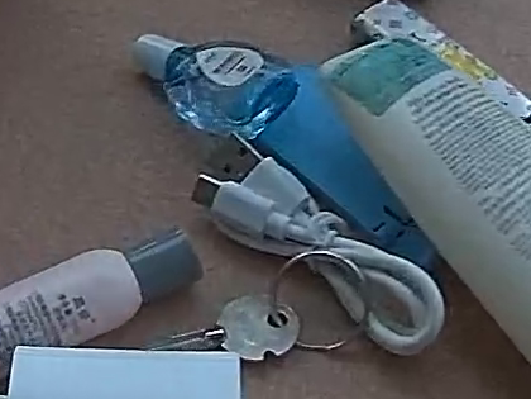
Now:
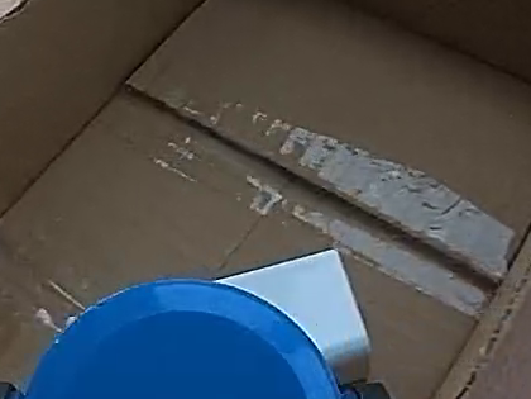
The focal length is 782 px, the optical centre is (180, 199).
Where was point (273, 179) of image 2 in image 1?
out of view
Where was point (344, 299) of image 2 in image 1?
out of view
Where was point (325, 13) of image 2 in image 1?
out of view
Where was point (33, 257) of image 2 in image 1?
out of view
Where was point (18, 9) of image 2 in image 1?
out of view
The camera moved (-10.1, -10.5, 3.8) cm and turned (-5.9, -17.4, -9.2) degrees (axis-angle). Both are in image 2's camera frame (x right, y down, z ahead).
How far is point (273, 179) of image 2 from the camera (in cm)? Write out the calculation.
In image 1: out of view, so can't triangulate
Depth by eye ~ 25.8 cm
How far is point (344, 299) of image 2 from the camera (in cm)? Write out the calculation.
In image 1: out of view, so can't triangulate
Depth by eye ~ 20.5 cm
